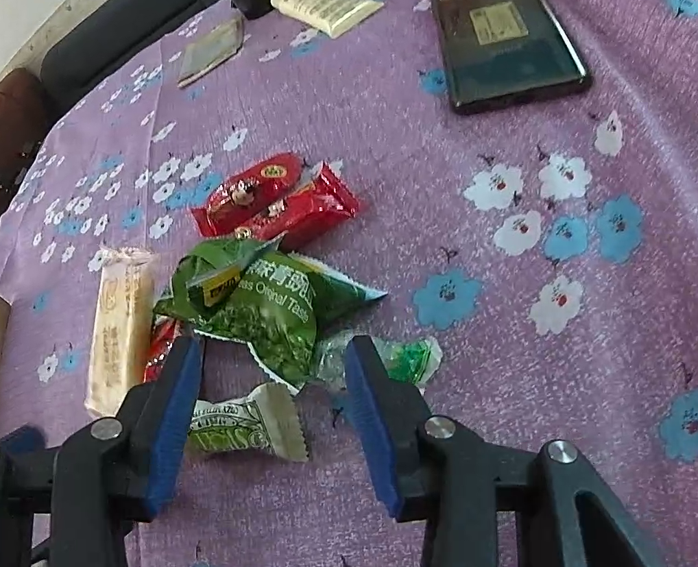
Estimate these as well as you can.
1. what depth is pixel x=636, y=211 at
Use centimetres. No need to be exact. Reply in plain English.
The camera is 13 centimetres from pixel x=636, y=211.
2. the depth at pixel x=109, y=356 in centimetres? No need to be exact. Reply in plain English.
I'd estimate 18 centimetres.
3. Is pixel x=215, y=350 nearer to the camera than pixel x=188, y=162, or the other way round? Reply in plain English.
Pixel x=215, y=350 is nearer the lens.
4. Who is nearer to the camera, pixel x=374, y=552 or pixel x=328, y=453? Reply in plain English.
Closer: pixel x=374, y=552
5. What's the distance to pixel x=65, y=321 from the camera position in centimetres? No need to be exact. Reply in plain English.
Maybe 26 centimetres.
